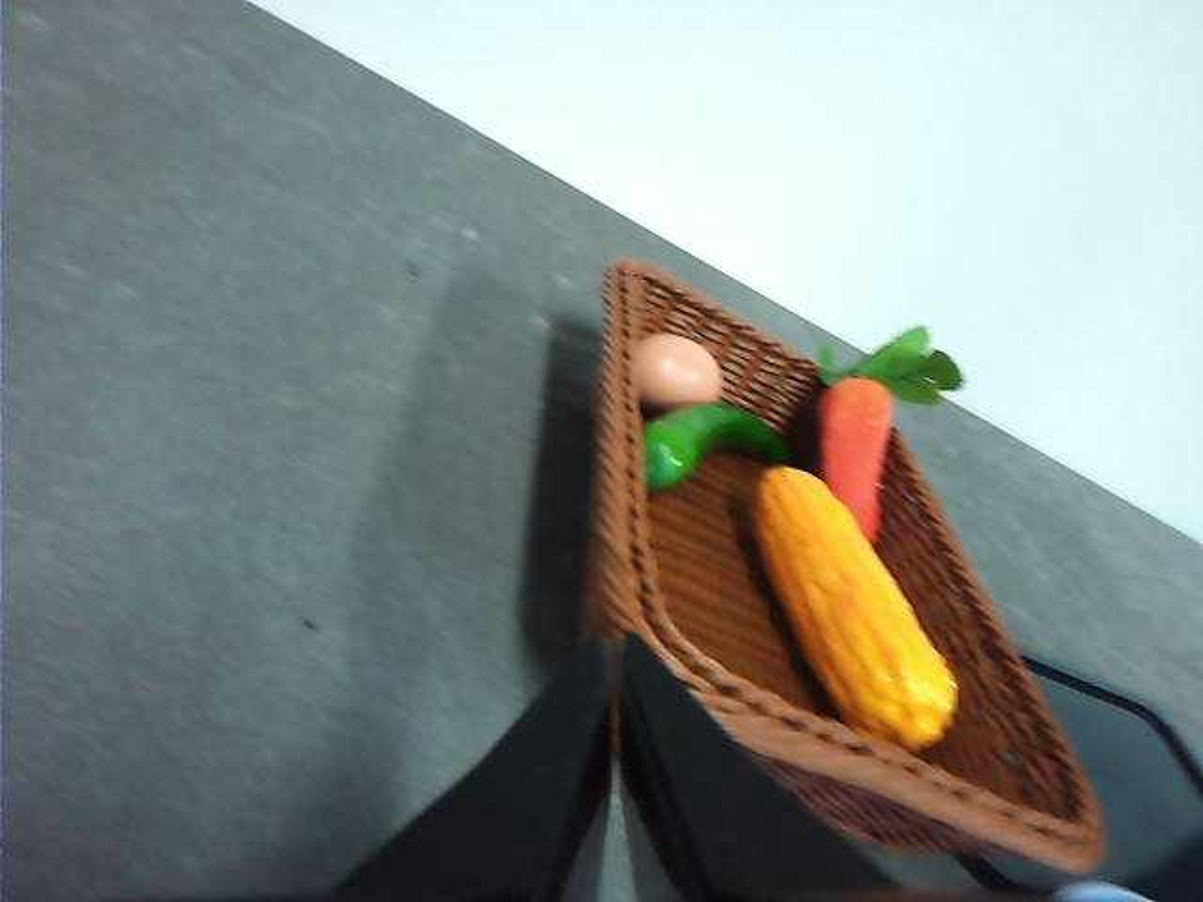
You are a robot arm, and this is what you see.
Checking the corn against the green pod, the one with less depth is the corn.
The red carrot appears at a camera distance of 43.7 cm.
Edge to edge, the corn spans 4.3 cm.
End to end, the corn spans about 13.3 cm.
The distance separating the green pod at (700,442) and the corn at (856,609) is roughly 10.5 cm.
